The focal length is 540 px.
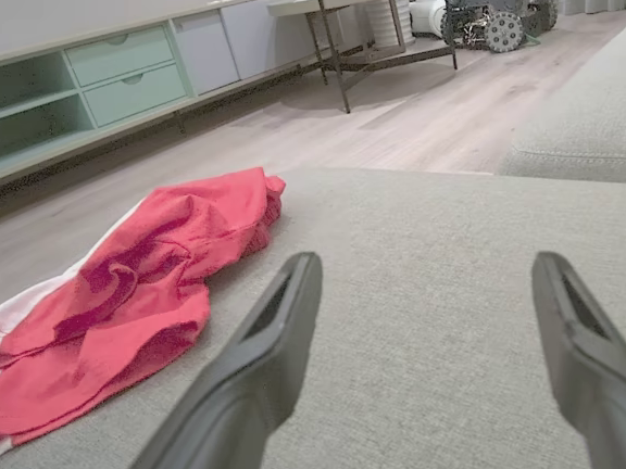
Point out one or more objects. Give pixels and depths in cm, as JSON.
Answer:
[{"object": "TV cabinet", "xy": [51, 84], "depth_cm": 213.8}, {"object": "garment", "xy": [121, 302], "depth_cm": 38.9}]

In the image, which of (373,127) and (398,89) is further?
(398,89)

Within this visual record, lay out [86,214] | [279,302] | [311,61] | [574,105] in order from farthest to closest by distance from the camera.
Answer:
1. [311,61]
2. [86,214]
3. [574,105]
4. [279,302]

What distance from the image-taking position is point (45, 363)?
378mm

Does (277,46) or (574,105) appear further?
(277,46)

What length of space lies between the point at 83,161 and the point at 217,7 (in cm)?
88.7

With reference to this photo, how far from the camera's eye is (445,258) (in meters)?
0.354

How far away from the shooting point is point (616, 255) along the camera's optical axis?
0.979 feet

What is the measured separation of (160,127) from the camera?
107.16 inches

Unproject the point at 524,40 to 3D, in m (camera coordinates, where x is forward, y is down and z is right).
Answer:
(2.679, -1.037, 1.114)

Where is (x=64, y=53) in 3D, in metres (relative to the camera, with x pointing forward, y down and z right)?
(2.026, -0.627, -0.842)

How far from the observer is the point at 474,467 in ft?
0.693

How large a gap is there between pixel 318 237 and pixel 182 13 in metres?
2.111

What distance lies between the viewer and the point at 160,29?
88.80 inches

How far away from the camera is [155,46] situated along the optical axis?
2.252 m

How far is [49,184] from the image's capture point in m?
2.345

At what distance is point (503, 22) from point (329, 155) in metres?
1.521

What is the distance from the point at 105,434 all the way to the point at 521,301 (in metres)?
0.236
